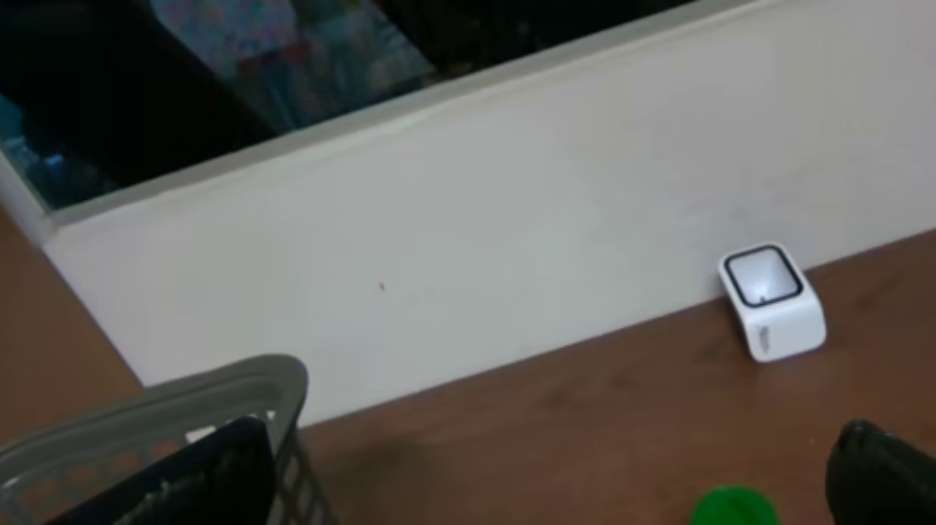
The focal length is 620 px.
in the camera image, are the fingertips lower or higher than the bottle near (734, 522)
In the camera image, the fingertips appear higher than the bottle near (734, 522).
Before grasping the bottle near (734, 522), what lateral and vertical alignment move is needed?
You'd go 14.0 centimetres to the right and 31.9 centimetres down.
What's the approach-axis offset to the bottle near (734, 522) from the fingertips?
About 24.4 centimetres.
